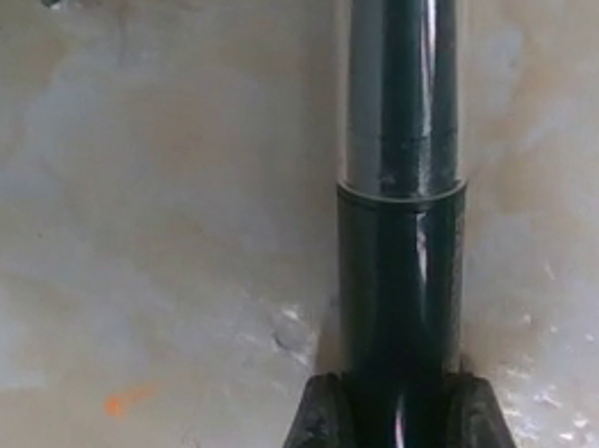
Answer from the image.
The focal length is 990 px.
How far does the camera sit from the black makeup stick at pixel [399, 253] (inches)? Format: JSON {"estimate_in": 4.9}
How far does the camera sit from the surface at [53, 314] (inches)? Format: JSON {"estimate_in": 6.1}
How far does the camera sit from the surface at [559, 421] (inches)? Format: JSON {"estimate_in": 5.8}
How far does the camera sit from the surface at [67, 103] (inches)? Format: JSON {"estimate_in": 5.4}
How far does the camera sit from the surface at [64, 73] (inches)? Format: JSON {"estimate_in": 5.4}
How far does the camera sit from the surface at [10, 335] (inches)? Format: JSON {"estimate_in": 6.2}
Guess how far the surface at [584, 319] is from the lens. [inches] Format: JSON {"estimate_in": 5.5}
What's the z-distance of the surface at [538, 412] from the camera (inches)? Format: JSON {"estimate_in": 5.8}
